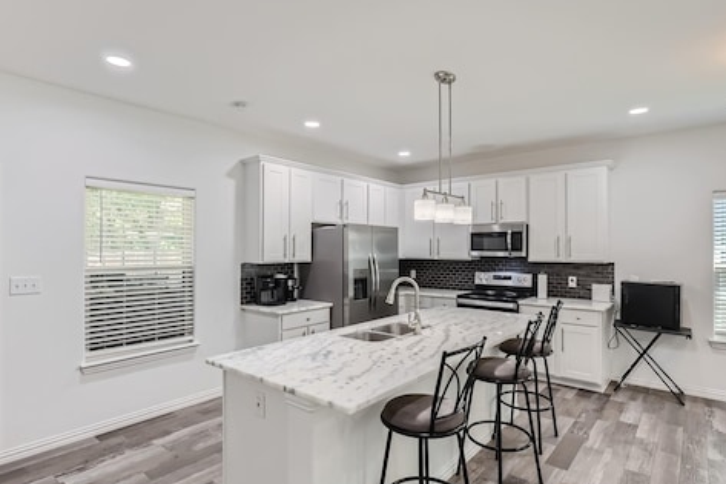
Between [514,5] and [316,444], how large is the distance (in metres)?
2.29

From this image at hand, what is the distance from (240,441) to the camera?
2.20 metres

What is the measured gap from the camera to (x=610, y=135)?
14.4 feet

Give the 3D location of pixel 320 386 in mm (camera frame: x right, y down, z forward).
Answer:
(-181, 623, 1803)

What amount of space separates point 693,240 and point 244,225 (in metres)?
4.58

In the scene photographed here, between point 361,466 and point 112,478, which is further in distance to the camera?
point 112,478

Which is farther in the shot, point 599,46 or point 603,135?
point 603,135

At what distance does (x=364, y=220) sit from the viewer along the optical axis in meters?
5.38

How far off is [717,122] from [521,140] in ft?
5.89

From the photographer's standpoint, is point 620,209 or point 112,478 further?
point 620,209

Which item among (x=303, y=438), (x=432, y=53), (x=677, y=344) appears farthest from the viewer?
(x=677, y=344)

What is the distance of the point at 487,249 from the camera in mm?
5130

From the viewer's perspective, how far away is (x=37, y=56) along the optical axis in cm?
275

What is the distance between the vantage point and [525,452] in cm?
296

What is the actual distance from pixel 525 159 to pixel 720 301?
2.53 m

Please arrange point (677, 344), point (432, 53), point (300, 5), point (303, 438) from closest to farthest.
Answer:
point (303, 438), point (300, 5), point (432, 53), point (677, 344)

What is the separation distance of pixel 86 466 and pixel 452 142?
14.3ft

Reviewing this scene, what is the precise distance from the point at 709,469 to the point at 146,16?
14.6 ft

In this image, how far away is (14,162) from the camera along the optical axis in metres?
3.06

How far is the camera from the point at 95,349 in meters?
3.47

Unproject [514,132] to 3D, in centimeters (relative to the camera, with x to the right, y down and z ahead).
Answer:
(162, -115, 434)

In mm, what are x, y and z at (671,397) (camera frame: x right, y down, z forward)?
(3090, 1548, 4010)

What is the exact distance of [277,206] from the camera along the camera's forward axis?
4.41 metres
